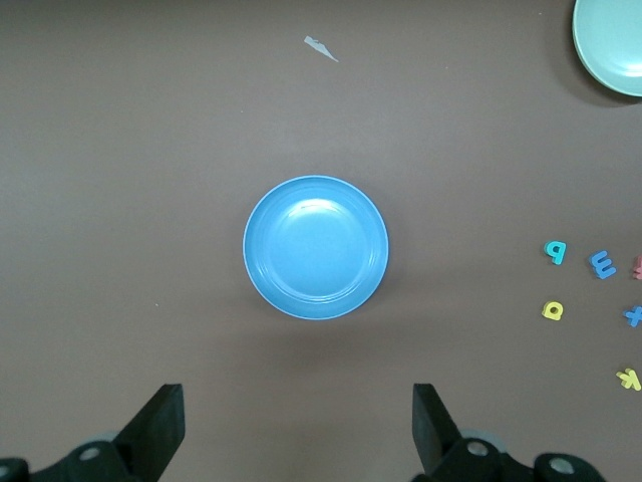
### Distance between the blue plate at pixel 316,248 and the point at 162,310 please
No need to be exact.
about 25 cm

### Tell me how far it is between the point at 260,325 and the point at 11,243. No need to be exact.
about 39 cm

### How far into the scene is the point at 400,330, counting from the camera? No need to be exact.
about 56 cm

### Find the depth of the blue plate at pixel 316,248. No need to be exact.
about 55 cm

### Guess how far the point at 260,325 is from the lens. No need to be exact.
about 57 cm

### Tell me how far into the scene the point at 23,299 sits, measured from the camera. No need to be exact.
about 58 cm

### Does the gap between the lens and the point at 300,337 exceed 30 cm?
yes

